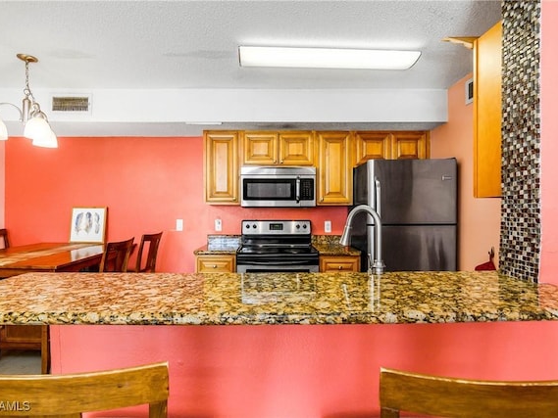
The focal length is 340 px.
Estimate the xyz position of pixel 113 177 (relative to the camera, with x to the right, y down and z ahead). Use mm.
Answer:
(-1891, -357, 3888)

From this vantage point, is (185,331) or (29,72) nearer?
(185,331)

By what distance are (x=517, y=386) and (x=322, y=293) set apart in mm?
538

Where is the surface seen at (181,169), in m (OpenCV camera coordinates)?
(-1.10, -0.44, 3.87)

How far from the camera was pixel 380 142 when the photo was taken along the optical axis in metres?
3.43

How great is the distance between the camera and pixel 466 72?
8.98 ft

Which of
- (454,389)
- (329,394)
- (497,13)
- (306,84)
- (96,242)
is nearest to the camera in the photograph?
(454,389)

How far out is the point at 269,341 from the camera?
3.62ft

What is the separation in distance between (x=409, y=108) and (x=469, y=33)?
3.28ft

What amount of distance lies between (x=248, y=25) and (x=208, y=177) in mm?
1690

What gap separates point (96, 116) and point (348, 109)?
2277mm

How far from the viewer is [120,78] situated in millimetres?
2828

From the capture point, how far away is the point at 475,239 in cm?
263

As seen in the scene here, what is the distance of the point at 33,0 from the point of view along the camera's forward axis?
180 centimetres

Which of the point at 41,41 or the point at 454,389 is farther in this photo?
the point at 41,41

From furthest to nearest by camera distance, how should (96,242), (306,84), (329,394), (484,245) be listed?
1. (96,242)
2. (306,84)
3. (484,245)
4. (329,394)

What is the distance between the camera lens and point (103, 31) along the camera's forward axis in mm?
2090

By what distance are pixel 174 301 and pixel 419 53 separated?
2.18 meters

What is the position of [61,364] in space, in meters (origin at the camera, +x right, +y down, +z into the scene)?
(-0.70, 0.50, 1.10)

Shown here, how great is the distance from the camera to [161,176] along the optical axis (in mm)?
3873

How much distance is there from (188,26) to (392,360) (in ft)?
6.72

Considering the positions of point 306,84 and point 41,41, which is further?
point 306,84

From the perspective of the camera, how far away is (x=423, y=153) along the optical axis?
342cm
